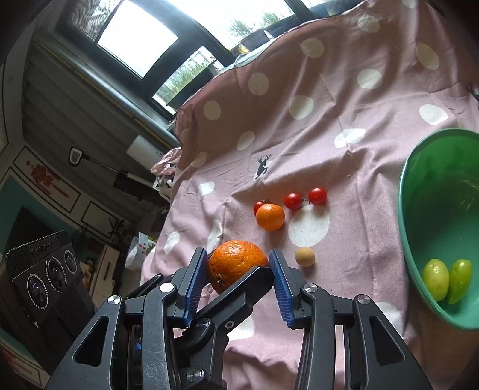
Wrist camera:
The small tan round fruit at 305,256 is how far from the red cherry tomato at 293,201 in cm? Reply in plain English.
Approximately 9.6 cm.

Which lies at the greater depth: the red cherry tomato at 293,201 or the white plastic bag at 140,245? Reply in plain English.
Looks like the white plastic bag.

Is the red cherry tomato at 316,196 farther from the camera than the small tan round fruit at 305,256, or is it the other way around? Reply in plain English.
The more distant is the red cherry tomato.

